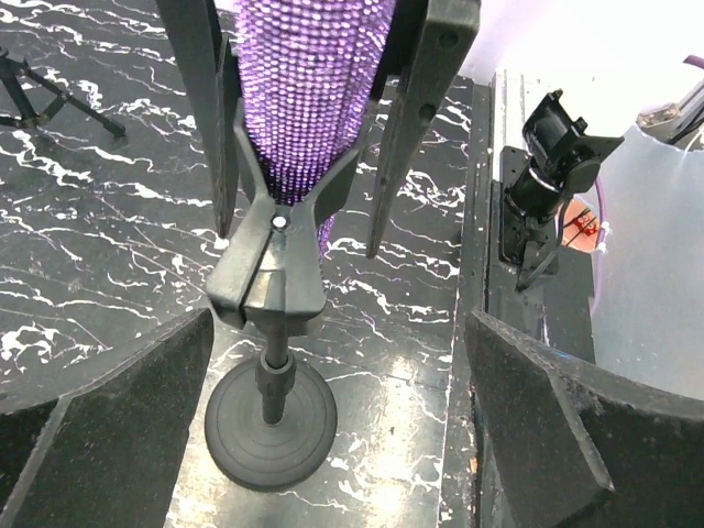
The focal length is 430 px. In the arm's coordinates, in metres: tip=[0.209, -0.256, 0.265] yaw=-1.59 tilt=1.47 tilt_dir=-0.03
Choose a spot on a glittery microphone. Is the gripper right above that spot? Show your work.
Glittery microphone: at (309, 54)
Spot straight below the gripper: (295, 451)
Offset right in the picture ~ -0.019 m, ignoring height (the point only appears right of the landing spot because of the viewpoint)
Offset up in the picture ~ 0.034 m
Picture right, in the arm's axes = (cos(yaw), sin(yaw)) = (cos(-1.59), sin(-1.59)) = (-0.019, -1.000)
Picture up, in the arm's axes = (-sin(yaw), cos(yaw)) = (1.000, -0.019)
Move = offset right * picture right + offset up * picture up = -0.019 * (-0.019, -1.000) + 0.034 * (1.000, -0.019) = (0.034, 0.018) m
New position = tip + move = (0.209, -0.256) + (0.034, 0.018) = (0.243, -0.238) m
Distance to move = sqrt(0.034**2 + 0.018**2) = 0.038 m
Lined up (within 0.02 m)? 0.038 >= 0.02, so no
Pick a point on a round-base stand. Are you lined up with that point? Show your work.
Round-base stand: at (260, 455)
Spot straight below the gripper: (295, 451)
Offset right in the picture ~ -0.027 m
Offset up in the picture ~ -0.005 m
Picture right, in the arm's axes = (cos(yaw), sin(yaw)) = (cos(-1.59), sin(-1.59)) = (-0.019, -1.000)
Picture up, in the arm's axes = (-sin(yaw), cos(yaw)) = (1.000, -0.019)
Move = offset right * picture right + offset up * picture up = -0.027 * (-0.019, -1.000) + (-0.005) * (1.000, -0.019) = (-0.004, 0.027) m
New position = tip + move = (0.209, -0.256) + (-0.004, 0.027) = (0.205, -0.229) m
Distance to move = sqrt((-0.004)**2 + 0.027**2) = 0.027 m
Lined up (within 0.02 m)? 0.027 >= 0.02, so no
